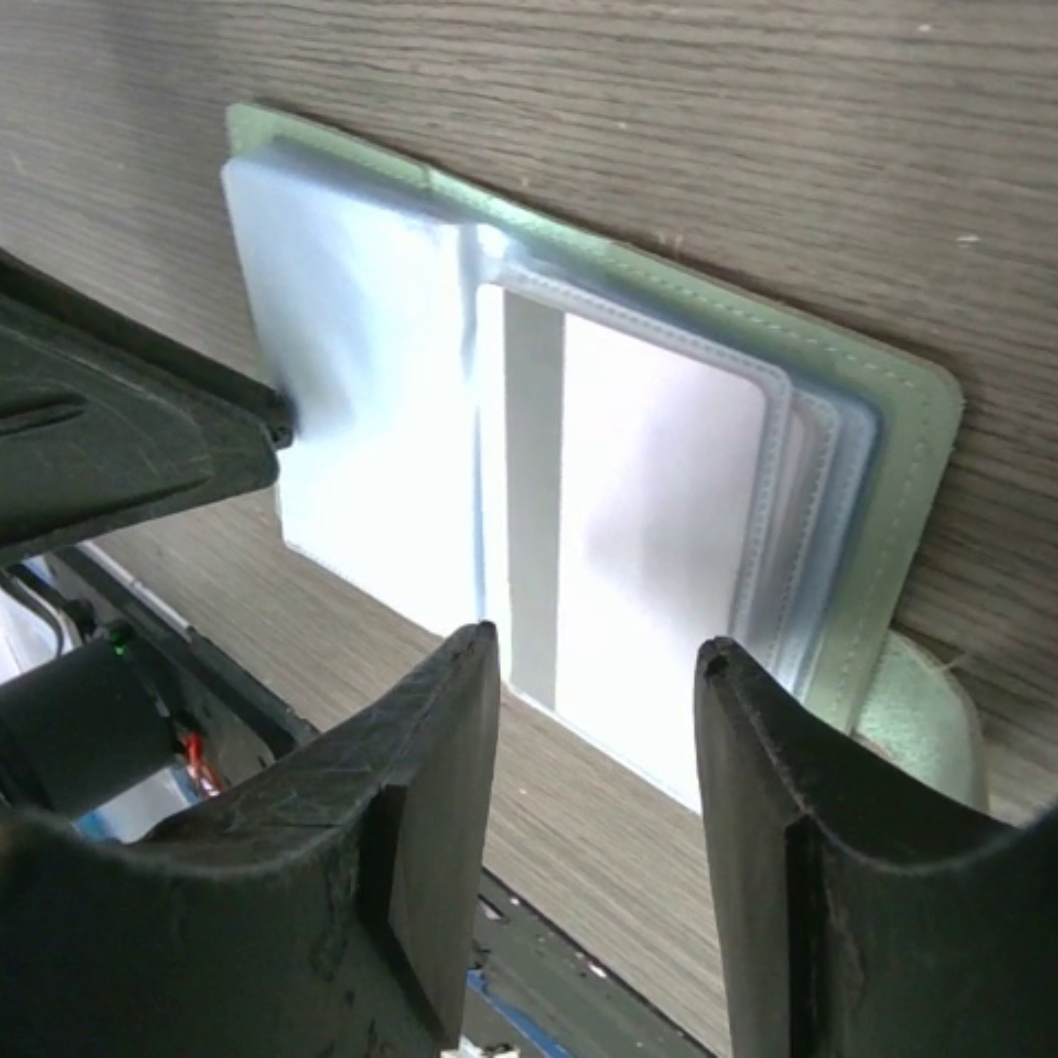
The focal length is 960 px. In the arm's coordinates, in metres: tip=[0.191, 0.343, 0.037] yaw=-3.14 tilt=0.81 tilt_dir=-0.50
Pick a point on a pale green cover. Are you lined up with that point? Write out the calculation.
Pale green cover: at (913, 391)
Going straight down, the gripper lands at: (663, 611)
Gap right in the picture ≈ 0.033 m
Gap up in the picture ≈ 0.045 m
Picture right, in the arm's axes = (cos(yaw), sin(yaw)) = (cos(-3.14), sin(-3.14)) = (-1.000, -0.002)
Picture up, in the arm's axes = (-sin(yaw), cos(yaw)) = (0.002, -1.000)
Move = gap right * picture right + gap up * picture up = 0.033 * (-1.000, -0.002) + 0.045 * (0.002, -1.000) = (-0.033, -0.045) m
Goal = tip + move = (0.191, 0.343) + (-0.033, -0.045) = (0.158, 0.298) m
Length of the move = sqrt((-0.033)^2 + (-0.045)^2) = 0.056 m
Lined up (within 0.02 m)? 0.056 >= 0.02, so no
